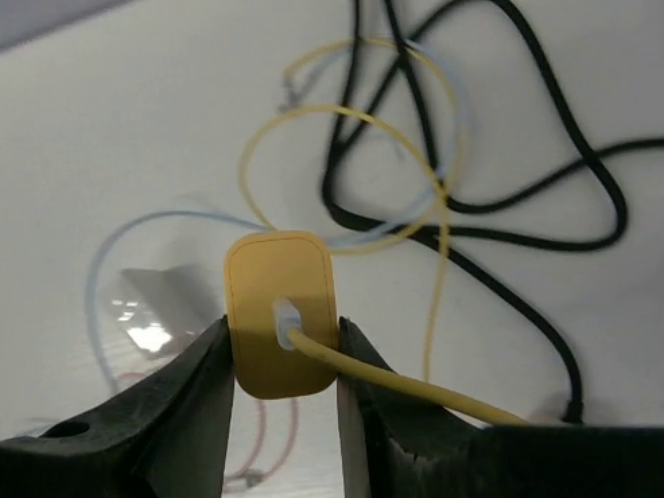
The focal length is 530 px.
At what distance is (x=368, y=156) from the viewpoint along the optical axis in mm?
363

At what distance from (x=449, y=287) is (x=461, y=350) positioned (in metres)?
0.042

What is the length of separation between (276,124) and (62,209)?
0.180m

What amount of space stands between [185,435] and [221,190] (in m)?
0.301

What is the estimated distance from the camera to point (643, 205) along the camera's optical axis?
333mm

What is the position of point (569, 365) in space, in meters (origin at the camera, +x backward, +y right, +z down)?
(-0.324, 0.143, 0.071)

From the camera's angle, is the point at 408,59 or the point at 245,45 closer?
the point at 408,59

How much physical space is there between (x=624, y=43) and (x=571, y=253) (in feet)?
0.444

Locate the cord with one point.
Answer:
(428, 393)

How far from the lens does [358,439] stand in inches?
3.64

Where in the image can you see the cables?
(472, 206)

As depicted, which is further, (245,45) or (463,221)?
(245,45)

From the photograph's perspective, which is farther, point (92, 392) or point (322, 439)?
point (92, 392)

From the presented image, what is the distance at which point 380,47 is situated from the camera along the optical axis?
36.4cm

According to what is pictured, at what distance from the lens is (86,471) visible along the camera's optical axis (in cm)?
5.2

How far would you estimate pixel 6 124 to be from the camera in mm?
411

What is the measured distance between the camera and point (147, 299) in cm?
32.6

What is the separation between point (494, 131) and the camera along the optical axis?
1.150 ft

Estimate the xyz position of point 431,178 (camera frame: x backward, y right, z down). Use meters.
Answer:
(-0.352, 0.065, -0.046)
